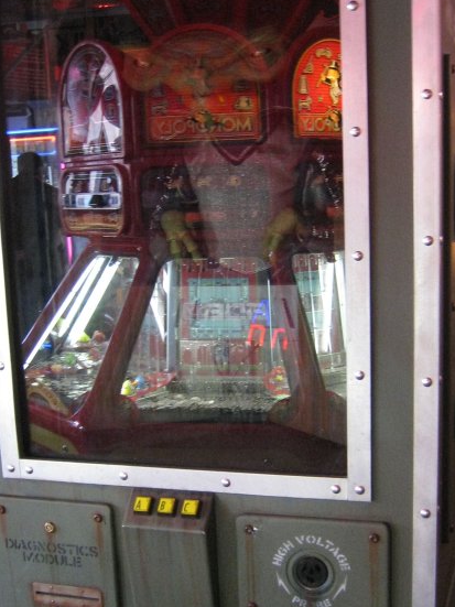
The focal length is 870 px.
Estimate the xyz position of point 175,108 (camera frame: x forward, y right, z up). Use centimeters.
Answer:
(181, -10, 39)

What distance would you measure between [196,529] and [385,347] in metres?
0.48

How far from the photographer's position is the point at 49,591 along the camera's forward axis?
5.66 feet

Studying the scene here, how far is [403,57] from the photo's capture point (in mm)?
1418

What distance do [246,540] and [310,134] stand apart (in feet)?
2.55

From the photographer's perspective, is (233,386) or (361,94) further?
(233,386)

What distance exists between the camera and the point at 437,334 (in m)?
1.44

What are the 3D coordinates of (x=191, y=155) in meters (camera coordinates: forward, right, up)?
(1.82, -0.07, 0.30)

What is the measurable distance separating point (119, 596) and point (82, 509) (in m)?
0.19

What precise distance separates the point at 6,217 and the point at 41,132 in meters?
0.21

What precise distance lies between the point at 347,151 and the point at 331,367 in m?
0.43

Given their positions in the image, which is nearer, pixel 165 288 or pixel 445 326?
pixel 445 326

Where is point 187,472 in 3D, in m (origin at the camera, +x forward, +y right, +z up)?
(1.61, -0.07, -0.31)

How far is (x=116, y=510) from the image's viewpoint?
1666 mm

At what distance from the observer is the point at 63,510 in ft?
5.53

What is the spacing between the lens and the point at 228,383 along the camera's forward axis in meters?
1.76

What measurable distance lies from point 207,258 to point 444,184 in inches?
21.4

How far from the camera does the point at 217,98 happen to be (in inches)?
69.9

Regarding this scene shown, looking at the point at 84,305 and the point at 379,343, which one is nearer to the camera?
the point at 379,343

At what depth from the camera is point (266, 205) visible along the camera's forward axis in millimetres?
1776

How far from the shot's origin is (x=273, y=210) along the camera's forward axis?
176 centimetres
